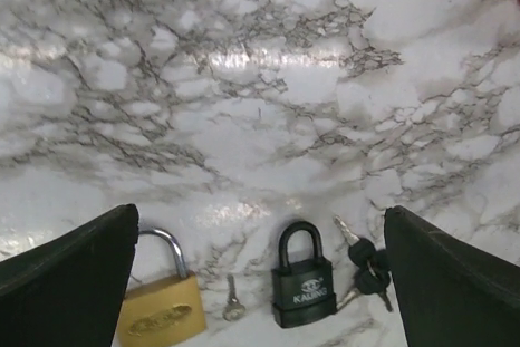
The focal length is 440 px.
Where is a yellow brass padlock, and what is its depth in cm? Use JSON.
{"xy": [162, 312], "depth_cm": 33.3}
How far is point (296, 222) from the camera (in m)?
0.378
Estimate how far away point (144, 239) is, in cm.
33.3
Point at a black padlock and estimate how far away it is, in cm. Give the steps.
Pixel: (304, 294)
Endpoints: (294, 222), (306, 324)
Span in pixels = sqrt((306 - 294)**2 + (324 - 222)**2) = 103 px
Actual span ~ 9.0 cm
Distance from the camera = focal length * actual span / span in pixels = 440 * 9.0 / 103 = 38.4 cm
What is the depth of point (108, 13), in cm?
29.5
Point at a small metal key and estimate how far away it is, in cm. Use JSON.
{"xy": [234, 310], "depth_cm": 37.9}
